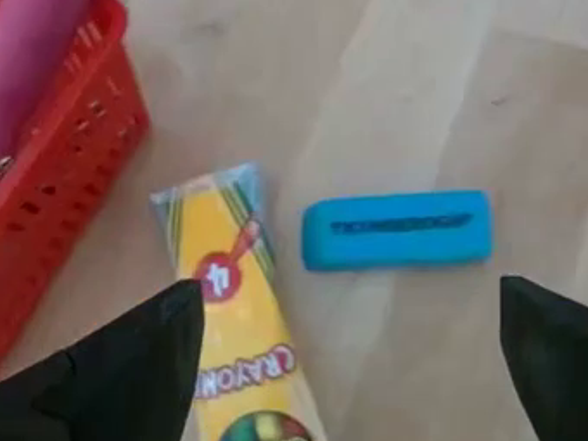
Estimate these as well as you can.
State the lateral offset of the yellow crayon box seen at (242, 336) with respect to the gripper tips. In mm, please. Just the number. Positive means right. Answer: -24
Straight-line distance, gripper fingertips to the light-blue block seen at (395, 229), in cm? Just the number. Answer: 6.0
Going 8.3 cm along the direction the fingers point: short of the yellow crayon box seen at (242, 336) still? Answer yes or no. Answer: no
